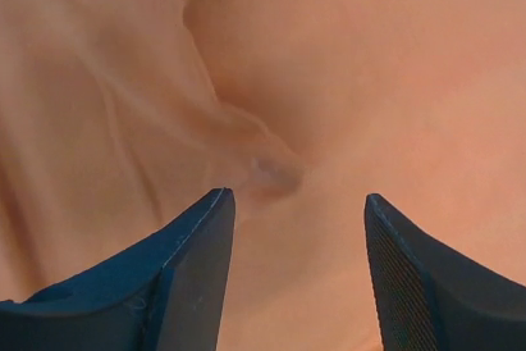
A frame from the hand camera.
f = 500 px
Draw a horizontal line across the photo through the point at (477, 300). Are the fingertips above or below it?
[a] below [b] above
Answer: b
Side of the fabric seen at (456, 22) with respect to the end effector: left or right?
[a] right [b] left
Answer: a
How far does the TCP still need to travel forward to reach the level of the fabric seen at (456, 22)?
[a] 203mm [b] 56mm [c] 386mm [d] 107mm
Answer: b
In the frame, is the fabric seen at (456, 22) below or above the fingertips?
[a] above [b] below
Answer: a
